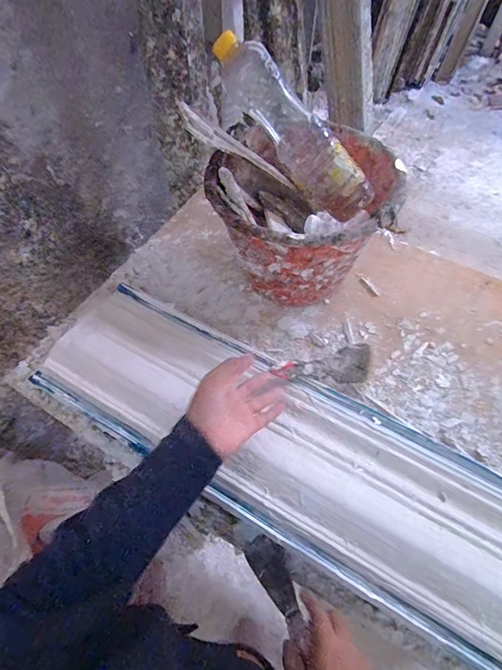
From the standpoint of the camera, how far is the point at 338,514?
456 mm

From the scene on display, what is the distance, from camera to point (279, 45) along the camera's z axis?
0.73 metres

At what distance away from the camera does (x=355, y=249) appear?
0.58 metres

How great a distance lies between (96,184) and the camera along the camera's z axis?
915mm

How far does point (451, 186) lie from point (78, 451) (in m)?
2.16

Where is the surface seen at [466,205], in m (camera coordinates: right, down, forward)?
(1.101, -0.664, 2.037)

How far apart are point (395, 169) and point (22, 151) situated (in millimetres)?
637

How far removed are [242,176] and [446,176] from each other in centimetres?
193.1

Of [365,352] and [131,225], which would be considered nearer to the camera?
[365,352]

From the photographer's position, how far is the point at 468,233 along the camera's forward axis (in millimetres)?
1861

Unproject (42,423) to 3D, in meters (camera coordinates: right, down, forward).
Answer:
(-0.600, 0.255, 1.147)

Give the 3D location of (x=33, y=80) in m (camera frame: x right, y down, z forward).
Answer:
(-0.369, -0.430, 0.675)

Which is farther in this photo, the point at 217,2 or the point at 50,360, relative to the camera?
the point at 217,2

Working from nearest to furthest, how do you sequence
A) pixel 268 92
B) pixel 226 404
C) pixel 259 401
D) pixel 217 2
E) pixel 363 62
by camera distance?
pixel 226 404
pixel 259 401
pixel 268 92
pixel 363 62
pixel 217 2

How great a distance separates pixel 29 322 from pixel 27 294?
0.07 metres

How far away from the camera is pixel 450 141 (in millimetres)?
2290

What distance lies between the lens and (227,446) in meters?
0.40

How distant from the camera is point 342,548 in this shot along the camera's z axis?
0.45 metres

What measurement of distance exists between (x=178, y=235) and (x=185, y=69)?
10.98 inches

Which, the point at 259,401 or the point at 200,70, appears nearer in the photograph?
the point at 259,401

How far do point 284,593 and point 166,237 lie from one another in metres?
0.62

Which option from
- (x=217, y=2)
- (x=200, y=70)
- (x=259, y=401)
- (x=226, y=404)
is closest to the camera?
(x=226, y=404)

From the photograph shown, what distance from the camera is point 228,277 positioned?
728 mm
